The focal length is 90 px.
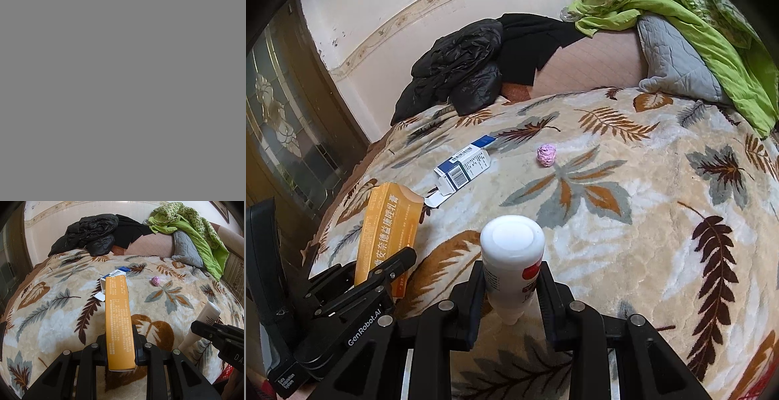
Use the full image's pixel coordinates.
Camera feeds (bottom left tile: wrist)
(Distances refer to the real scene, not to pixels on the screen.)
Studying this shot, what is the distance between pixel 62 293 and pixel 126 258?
1.246ft

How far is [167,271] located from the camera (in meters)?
0.379

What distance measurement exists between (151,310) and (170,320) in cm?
5.1

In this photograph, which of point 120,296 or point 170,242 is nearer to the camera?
point 120,296

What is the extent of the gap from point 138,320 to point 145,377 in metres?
0.114

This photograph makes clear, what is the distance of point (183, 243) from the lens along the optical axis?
0.460 metres

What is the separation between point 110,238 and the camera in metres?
0.470

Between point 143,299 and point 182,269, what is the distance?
38.0 cm

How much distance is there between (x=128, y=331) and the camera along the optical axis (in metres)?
0.082

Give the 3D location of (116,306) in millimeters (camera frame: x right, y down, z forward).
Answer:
(-5, 3, 92)

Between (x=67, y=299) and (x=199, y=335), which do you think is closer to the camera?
(x=199, y=335)

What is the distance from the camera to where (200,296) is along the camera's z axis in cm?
25.8

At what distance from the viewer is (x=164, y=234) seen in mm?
531

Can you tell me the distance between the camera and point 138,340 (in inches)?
3.37

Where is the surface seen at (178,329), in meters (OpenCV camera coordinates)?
(0.122, 0.056, 0.170)

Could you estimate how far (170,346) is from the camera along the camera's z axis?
0.145 metres

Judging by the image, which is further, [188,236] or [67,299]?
[188,236]

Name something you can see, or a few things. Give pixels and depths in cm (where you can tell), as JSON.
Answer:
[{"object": "pink ball", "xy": [156, 280], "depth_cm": 27.5}, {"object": "black jacket", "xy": [91, 234], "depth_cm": 43.2}, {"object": "long orange carton", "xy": [119, 317], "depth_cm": 8.7}, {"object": "box", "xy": [116, 274]}, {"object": "grey quilted pillow", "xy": [187, 248], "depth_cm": 44.5}]
